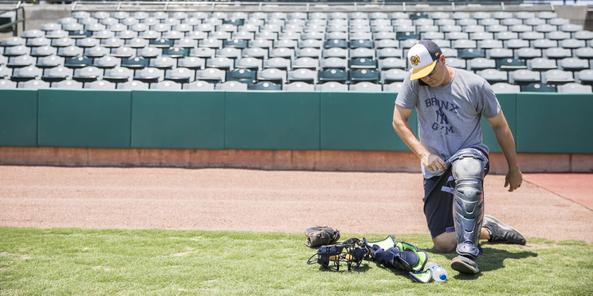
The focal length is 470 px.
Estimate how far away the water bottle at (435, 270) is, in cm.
319.9
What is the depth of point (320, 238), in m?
4.18
